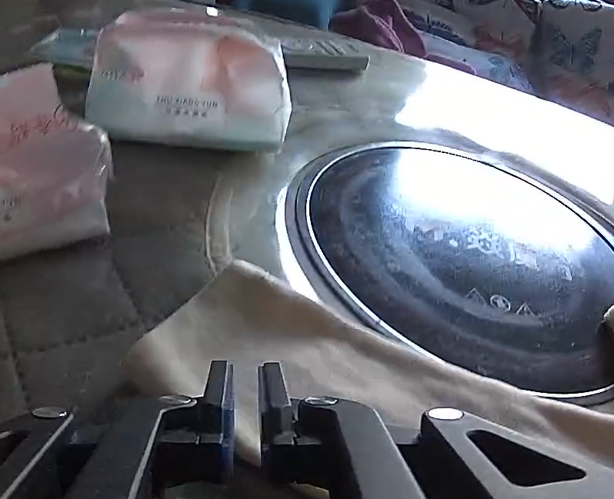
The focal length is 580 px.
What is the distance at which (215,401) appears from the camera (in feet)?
0.357

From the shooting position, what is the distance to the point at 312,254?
0.306 m

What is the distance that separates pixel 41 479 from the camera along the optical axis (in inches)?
2.92

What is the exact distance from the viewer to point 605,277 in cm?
35.4

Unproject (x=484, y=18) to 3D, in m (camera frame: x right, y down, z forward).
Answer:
(0.586, -0.734, 1.680)

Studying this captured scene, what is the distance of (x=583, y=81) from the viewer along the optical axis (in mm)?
1695

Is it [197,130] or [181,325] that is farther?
[197,130]

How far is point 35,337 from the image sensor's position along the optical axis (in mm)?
222

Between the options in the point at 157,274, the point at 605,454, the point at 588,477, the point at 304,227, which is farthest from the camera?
the point at 304,227

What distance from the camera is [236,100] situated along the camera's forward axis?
0.353m

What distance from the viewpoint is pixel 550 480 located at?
0.256ft

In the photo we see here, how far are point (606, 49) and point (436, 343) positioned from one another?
71.83 inches

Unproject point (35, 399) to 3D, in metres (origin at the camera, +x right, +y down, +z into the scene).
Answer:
(-0.104, 0.059, 0.198)

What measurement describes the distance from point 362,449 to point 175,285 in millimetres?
195

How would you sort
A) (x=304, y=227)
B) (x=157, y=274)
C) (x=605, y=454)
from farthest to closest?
(x=304, y=227)
(x=157, y=274)
(x=605, y=454)

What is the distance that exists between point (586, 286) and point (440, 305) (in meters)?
0.120

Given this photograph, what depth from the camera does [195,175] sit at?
13.63 inches

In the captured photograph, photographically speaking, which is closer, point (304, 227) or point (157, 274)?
point (157, 274)

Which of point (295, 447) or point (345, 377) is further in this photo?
point (345, 377)

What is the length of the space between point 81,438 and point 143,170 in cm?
27.1

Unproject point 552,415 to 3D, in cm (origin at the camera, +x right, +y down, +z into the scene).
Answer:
(10.1, 6.7, 21.2)

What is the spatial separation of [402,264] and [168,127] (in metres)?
0.165

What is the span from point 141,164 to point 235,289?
0.157 meters
